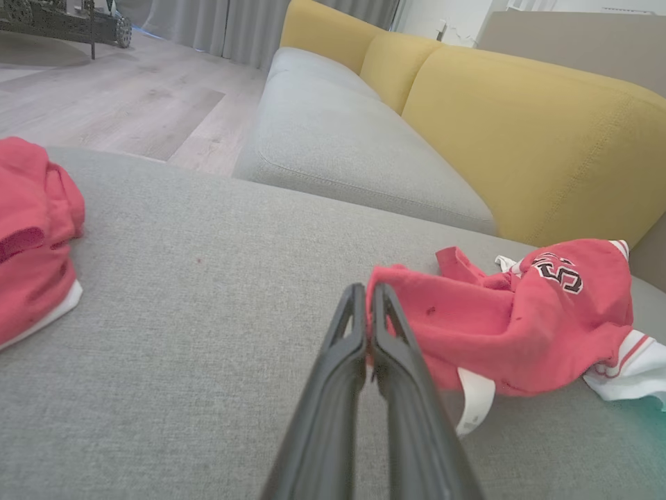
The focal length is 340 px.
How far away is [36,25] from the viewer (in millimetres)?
1880

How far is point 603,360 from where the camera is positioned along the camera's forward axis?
0.250m

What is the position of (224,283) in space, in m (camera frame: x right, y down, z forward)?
(-0.079, 0.024, 0.256)

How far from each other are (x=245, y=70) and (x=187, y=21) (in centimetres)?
70.7

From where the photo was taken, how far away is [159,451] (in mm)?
164

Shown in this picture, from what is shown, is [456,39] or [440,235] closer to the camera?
[440,235]

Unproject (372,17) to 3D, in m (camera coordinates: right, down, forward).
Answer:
(0.350, -2.088, 2.913)

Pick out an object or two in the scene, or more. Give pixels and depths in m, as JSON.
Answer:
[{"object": "yellow backrest", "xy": [547, 138], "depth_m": 0.669}]

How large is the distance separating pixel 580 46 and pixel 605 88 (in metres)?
0.575

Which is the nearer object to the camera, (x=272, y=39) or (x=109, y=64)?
(x=109, y=64)

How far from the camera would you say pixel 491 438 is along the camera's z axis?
208 millimetres

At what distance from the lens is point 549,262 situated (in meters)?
0.282

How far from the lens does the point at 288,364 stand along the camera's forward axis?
0.214 m

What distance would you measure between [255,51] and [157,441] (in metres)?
3.442

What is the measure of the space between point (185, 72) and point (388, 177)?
208.5cm

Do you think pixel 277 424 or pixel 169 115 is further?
pixel 169 115

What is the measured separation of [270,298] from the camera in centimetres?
25.4

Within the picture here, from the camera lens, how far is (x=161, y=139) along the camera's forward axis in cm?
128.4
